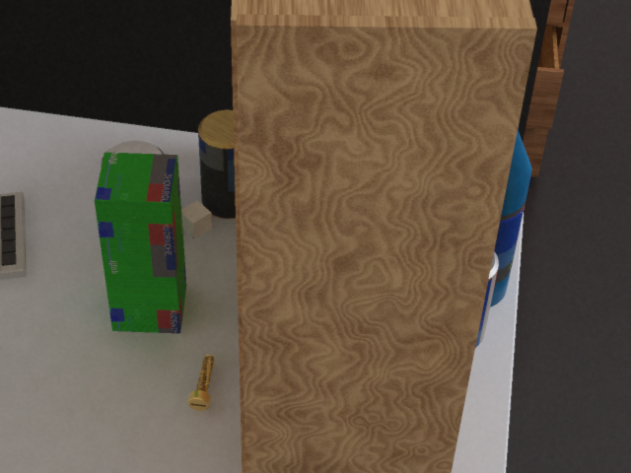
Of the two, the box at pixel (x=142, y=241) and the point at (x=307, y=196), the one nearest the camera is the point at (x=307, y=196).
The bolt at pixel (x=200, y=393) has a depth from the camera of 4.3 ft.
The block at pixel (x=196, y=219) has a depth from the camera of 4.8 ft.
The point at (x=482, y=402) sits 4.4 ft from the camera.
